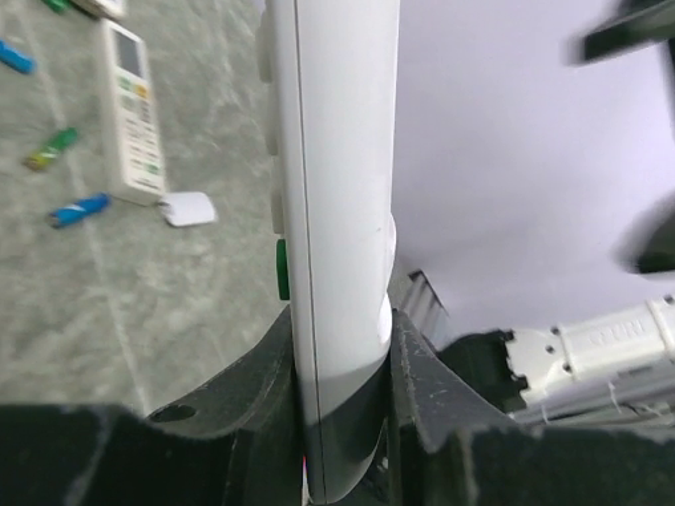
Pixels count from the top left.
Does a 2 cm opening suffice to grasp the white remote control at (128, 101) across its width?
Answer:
Nope.
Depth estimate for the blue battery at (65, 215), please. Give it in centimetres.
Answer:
~31.1 cm.
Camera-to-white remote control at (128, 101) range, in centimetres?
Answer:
~38.0 cm.
